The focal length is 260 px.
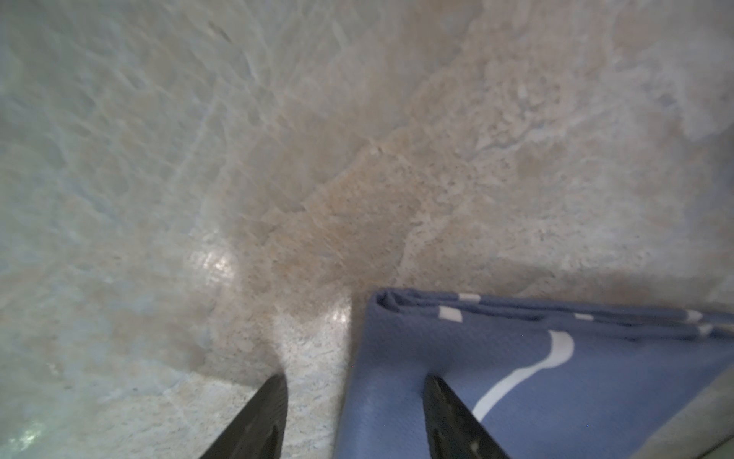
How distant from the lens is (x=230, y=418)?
0.10 meters

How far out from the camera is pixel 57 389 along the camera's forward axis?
8.2 centimetres

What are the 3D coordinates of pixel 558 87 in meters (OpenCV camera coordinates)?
(0.052, -0.036, 0.068)

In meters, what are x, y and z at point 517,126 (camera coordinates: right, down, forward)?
(0.043, -0.027, 0.070)

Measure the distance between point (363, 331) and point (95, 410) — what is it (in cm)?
9.5

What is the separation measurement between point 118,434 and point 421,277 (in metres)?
0.12

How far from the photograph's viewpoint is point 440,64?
0.06 meters

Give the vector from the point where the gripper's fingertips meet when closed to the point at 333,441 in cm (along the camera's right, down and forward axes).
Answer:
(-1.2, 3.5, 1.7)

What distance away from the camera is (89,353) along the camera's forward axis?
0.08m

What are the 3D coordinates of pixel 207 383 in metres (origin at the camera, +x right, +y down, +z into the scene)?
(-0.053, 0.049, 0.089)

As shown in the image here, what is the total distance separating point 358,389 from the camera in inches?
3.62

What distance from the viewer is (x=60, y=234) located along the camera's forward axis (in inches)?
2.54

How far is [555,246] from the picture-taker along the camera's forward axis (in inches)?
3.46

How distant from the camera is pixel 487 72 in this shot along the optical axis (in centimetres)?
6.4

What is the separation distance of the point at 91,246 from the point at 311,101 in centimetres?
6.7

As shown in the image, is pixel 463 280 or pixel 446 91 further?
pixel 463 280

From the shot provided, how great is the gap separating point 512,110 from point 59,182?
0.11 meters

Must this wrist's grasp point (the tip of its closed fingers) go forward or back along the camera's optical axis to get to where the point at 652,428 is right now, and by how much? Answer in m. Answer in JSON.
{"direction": "forward", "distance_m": 0.028}

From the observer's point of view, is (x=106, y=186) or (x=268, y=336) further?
(x=268, y=336)

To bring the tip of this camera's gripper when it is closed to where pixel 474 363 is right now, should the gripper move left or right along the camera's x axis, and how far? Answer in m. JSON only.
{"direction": "right", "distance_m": 0.038}

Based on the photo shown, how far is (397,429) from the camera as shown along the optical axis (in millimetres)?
99

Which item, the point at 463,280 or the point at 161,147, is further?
the point at 463,280

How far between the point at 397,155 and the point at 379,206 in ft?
0.05

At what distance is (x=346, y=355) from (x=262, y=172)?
0.07 metres

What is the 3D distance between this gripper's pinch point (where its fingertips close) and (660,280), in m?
0.12
